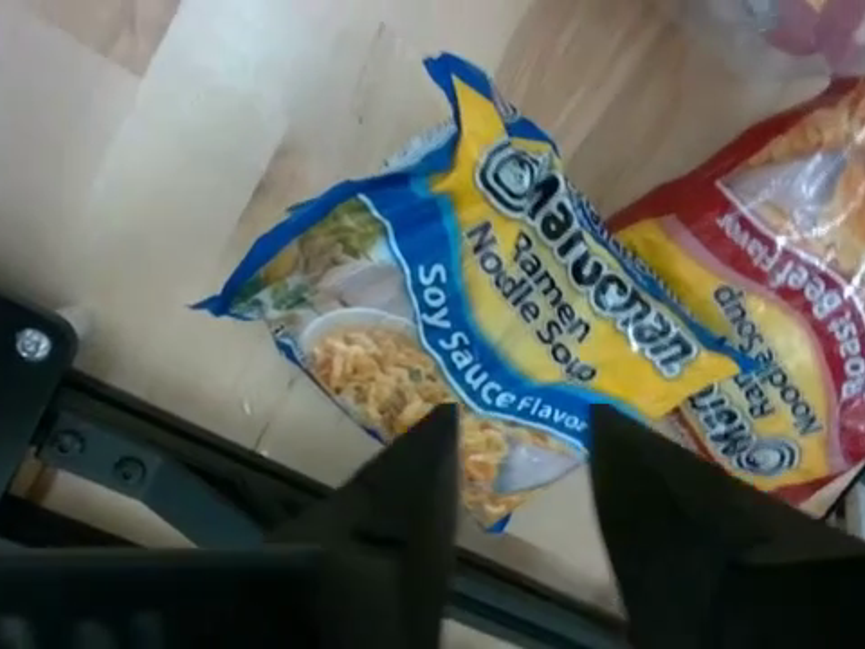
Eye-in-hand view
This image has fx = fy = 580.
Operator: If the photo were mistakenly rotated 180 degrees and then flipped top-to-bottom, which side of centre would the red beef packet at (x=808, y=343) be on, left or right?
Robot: Left.
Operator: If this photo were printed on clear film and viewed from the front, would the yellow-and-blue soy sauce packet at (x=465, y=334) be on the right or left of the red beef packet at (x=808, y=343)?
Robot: Left.
